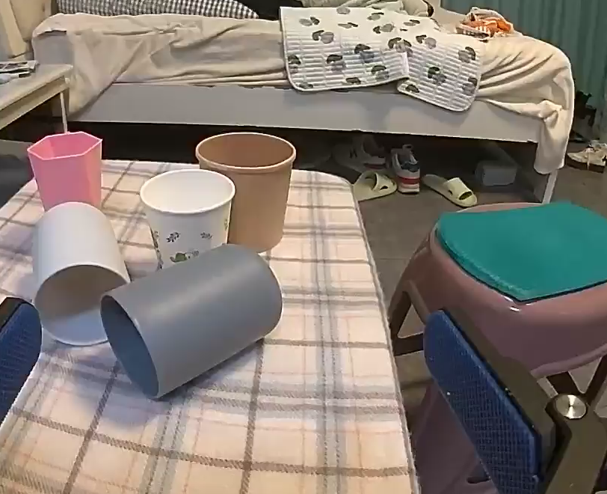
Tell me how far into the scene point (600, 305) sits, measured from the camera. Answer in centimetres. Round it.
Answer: 46 centimetres.
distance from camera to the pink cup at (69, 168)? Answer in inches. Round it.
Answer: 14 inches.
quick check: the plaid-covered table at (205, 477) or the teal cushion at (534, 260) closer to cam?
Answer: The plaid-covered table.
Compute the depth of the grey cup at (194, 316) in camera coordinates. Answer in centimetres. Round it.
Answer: 26 centimetres.
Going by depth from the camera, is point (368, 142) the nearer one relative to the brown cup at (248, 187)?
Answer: No.
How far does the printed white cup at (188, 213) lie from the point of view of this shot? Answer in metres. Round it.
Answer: 0.31 metres.
